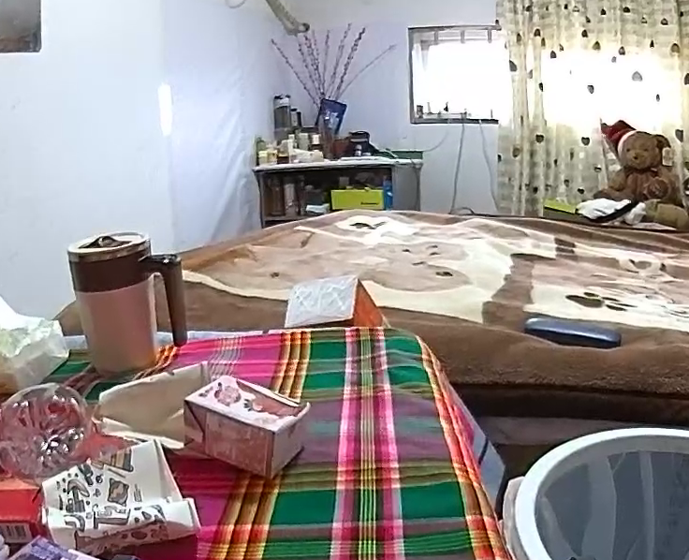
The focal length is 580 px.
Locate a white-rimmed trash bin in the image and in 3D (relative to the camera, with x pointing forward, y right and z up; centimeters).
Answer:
(688, 542), at (36.1, 27.3, -18.9)

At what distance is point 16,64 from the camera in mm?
1456

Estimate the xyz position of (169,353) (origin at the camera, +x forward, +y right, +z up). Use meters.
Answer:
(0.592, -0.185, -0.073)

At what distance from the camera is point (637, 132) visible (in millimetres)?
2401

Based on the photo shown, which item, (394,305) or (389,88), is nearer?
(394,305)

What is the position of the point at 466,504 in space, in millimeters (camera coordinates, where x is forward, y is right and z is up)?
(307, 71, -126)

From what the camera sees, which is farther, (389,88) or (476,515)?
(389,88)

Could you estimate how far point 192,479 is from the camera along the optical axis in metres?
0.347

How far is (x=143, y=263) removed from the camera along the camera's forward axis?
1.758 feet

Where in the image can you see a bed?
[596,316]

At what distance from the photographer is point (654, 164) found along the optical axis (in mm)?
2361

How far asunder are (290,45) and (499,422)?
2742 mm

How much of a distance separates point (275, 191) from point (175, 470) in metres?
2.529

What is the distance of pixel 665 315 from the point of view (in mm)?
938

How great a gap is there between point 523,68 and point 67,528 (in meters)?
2.774

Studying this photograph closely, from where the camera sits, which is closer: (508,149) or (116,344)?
(116,344)

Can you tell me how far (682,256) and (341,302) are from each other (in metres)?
1.231

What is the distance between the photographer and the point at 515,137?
265.1 centimetres

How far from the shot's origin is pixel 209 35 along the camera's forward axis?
2356 millimetres
